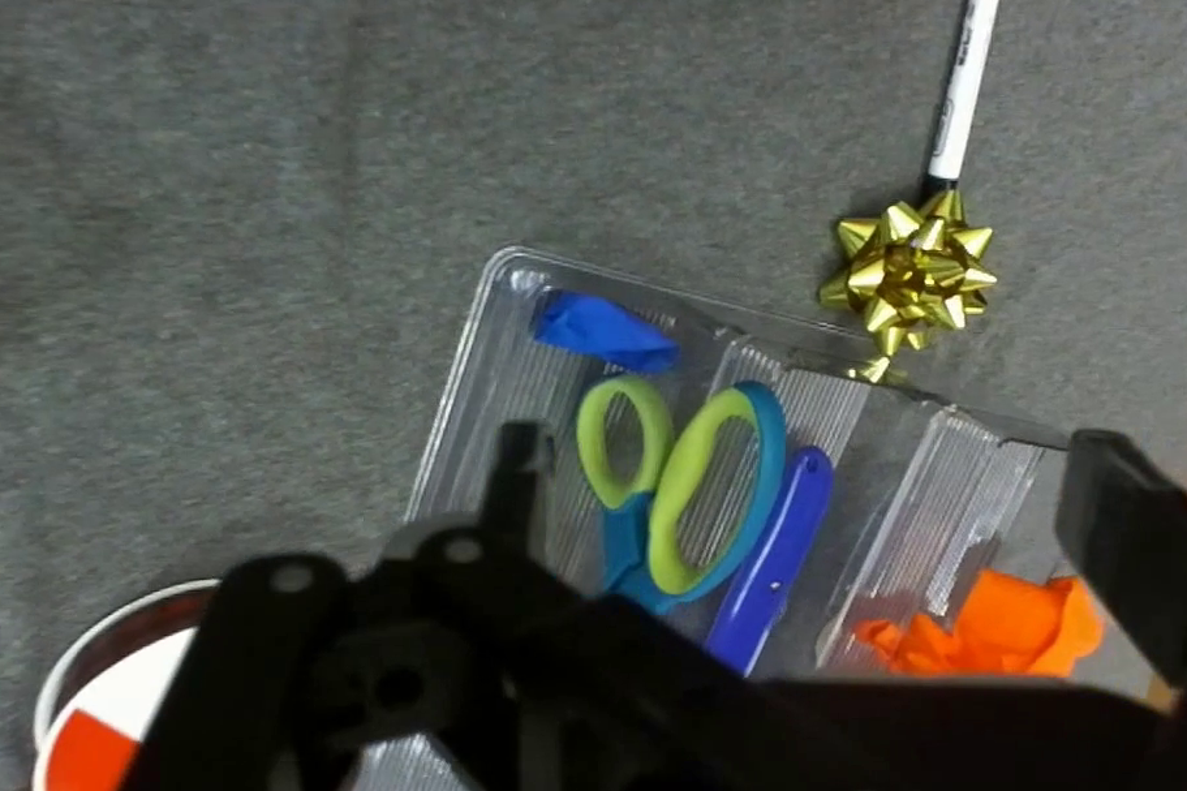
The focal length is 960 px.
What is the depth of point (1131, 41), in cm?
45.3
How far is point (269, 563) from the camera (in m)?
0.107
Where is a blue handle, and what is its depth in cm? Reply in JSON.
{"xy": [752, 604], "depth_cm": 38.7}
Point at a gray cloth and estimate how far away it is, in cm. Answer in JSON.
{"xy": [202, 108], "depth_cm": 26.5}
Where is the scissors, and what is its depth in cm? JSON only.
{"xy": [654, 577], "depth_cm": 33.4}
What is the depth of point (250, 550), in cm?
32.5
